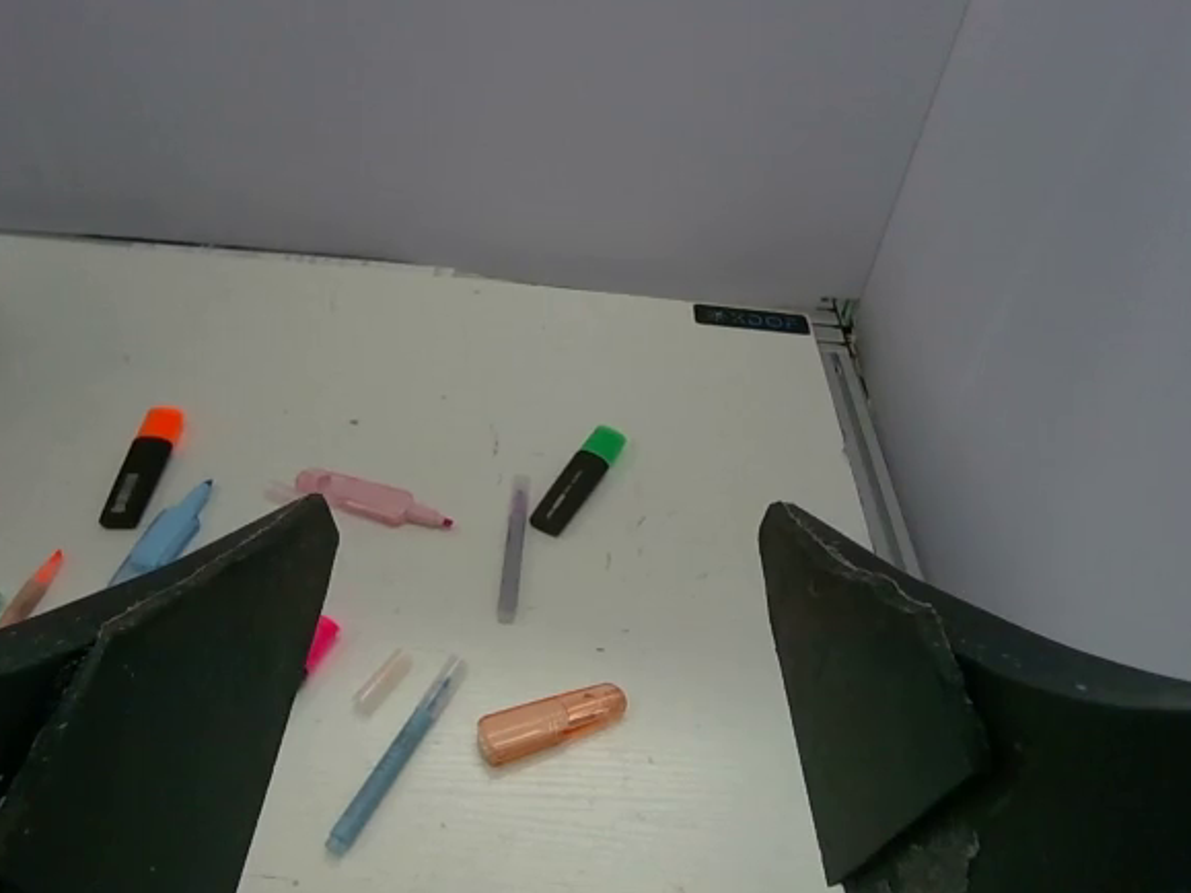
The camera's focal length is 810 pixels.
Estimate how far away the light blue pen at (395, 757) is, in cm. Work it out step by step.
Real size ≈ 12.0 cm
Edge pixels: (331, 853), (461, 660)
Size in the image = √((461 - 331)² + (853 - 660)²) = 233 px
Depth = focal length · real size / size in the image = 810 · 12.0 / 233 = 41.7 cm
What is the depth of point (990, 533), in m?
0.53
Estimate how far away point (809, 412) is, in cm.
67.5
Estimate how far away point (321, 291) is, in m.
0.75
